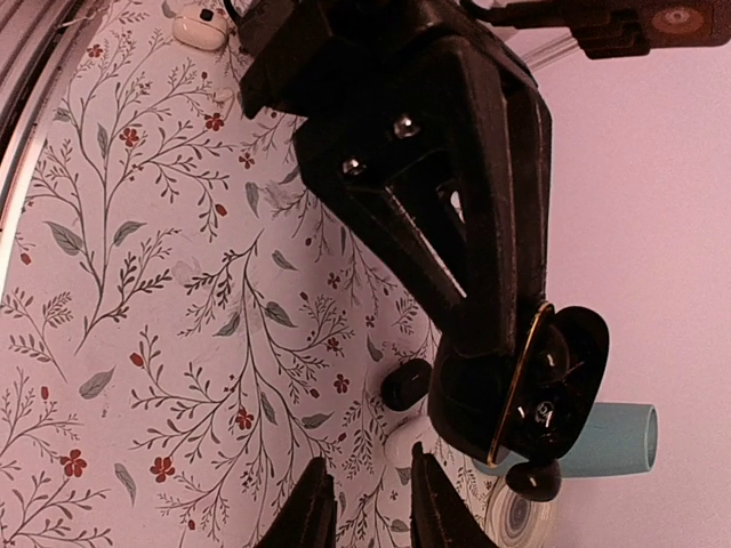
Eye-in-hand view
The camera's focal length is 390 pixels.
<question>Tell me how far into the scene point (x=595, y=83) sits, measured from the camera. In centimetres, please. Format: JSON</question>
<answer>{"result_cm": 59.6}</answer>
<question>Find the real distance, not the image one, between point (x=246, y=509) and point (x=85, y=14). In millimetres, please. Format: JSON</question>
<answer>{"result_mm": 438}</answer>
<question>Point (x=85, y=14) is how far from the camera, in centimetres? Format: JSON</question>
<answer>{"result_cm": 22.7}</answer>
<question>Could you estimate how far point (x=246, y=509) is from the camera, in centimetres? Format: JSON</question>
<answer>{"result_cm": 25.0}</answer>
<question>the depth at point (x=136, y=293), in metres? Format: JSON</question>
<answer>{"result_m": 0.237}</answer>
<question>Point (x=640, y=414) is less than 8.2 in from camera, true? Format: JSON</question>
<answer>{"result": false}</answer>
